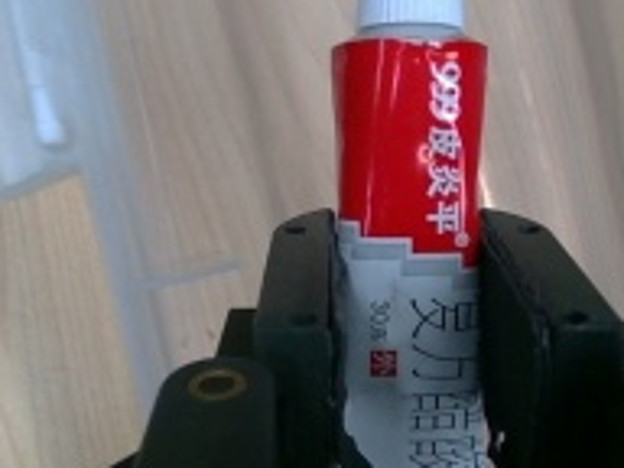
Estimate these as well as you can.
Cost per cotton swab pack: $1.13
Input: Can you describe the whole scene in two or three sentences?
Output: A black two-fingered gripper holds a tube with a red upper part, a pale lower part and a white cap, printed with Chinese characters. Behind it is a light wood-grain surface. Part of a translucent, pale plastic-looking object is visible on the left.
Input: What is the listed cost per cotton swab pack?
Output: $1.13
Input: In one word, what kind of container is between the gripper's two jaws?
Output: Tube
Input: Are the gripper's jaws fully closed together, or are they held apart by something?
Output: Held apart, gripping an object
Input: Give me the depth of the point at column 34, row 108.
Output: Approximately 12.7 cm
